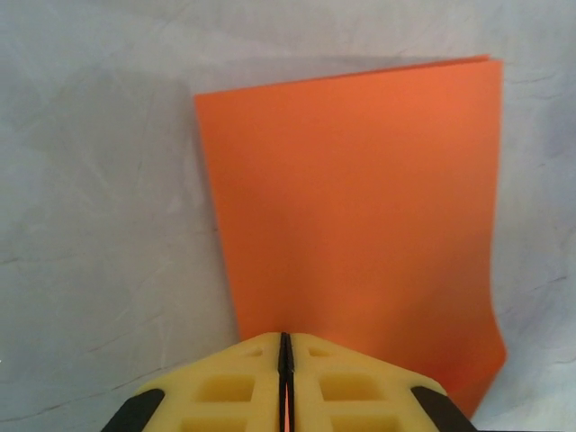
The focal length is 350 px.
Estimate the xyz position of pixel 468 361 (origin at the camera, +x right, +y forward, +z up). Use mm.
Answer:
(71, 133, -55)

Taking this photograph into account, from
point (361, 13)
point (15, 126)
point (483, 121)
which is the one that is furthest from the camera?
point (483, 121)

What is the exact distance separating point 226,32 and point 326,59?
0.99 inches

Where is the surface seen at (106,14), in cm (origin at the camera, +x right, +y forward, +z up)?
(-3.3, 6.6, 3.8)

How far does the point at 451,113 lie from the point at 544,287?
3.86 inches

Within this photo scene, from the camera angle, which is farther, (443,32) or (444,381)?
(444,381)

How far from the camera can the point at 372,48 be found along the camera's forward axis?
0.296 feet

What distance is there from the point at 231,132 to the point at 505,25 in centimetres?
9.3

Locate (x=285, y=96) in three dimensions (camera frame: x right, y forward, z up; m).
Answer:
(0.001, 0.081, 0.028)

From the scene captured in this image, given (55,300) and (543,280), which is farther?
(543,280)

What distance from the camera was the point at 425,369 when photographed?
0.123 m

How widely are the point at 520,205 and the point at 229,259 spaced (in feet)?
0.365

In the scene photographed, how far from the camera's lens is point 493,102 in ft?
0.357

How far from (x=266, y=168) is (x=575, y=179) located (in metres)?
0.134

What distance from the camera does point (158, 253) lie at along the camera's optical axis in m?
0.080

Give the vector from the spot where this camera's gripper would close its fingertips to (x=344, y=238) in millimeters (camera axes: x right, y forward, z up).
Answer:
(16, 3, 30)

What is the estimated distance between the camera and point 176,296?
8.3cm

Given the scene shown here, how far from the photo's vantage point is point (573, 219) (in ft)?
0.480

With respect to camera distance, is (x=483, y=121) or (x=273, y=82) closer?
(x=273, y=82)

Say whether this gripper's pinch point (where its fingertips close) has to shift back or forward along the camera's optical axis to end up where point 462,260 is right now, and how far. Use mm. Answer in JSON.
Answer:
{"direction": "forward", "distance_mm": 26}

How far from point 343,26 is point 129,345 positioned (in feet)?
0.300

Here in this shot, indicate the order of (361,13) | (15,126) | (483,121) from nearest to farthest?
(15,126)
(361,13)
(483,121)

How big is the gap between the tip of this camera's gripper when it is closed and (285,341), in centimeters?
0.8

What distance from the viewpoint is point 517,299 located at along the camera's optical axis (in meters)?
0.142

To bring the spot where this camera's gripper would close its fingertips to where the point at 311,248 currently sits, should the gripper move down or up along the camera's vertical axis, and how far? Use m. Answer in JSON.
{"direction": "up", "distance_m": 0.027}

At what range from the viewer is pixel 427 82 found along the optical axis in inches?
3.78

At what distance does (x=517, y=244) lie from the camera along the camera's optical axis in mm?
134
